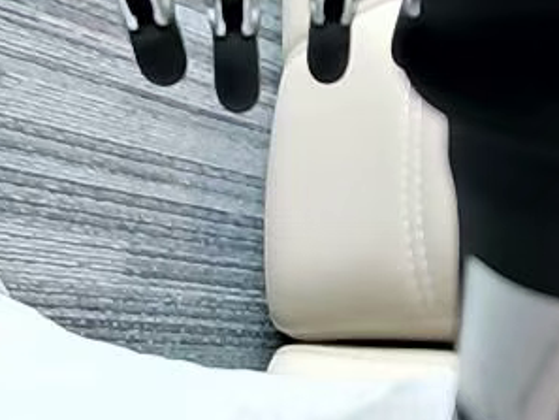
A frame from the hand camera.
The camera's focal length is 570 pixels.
Can you tell how far the spot at [462, 174] is from the camera? In m, please. Tell me briefly.
It's roughly 0.068 meters from the lens.
Can you tell how far the spot at [484, 140] is from the camera? In m, please. Tell me briefly.
It's roughly 0.062 meters from the lens.
Can you tell how far the spot at [558, 402] is from the camera? In m, please. Tell me briefly.
It's roughly 0.073 meters from the lens.
Can you tell how far the spot at [522, 353] is from the camera? In m, please. Tell me briefly.
It's roughly 0.072 meters from the lens.
Can you tell how far the spot at [128, 6] is from the camera? In m, please. Tell me briefly.
It's roughly 0.145 meters from the lens.
Can you tell how far the spot at [539, 281] is from the camera? In m, please. Tell me briefly.
It's roughly 0.066 meters from the lens.
camera to the spot at [462, 110] distance pls
In m, please. Tell me briefly.
Close to 0.061 meters.
